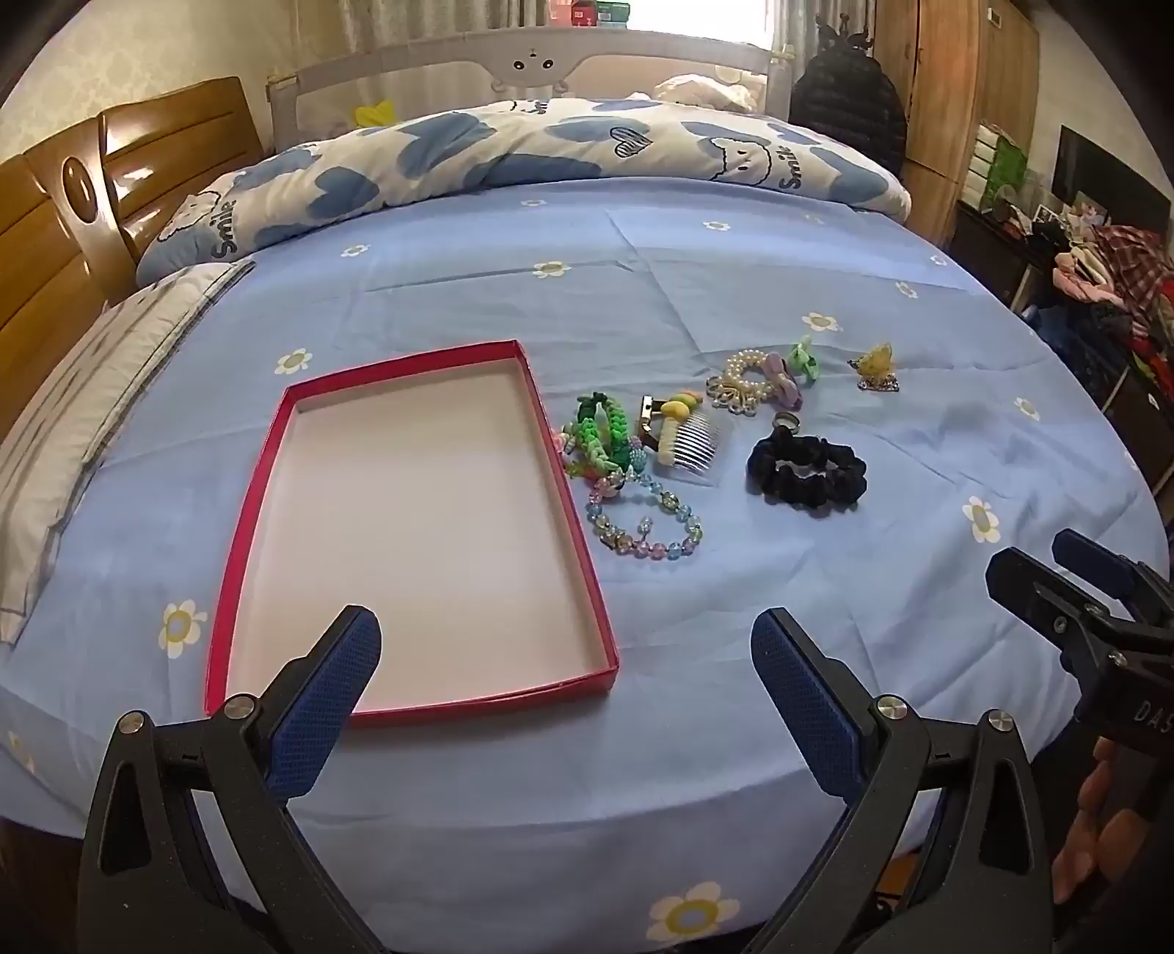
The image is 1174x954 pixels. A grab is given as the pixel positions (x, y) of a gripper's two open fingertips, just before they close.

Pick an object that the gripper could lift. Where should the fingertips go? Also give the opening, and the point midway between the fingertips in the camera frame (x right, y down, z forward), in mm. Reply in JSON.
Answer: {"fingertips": [[553, 578], [638, 610]], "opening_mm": 49, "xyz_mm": [15, 58, 233]}

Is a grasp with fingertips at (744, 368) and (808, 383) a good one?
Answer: Yes

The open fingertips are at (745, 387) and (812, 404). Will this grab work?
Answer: No

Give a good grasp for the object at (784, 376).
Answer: [[756, 375], [800, 383]]

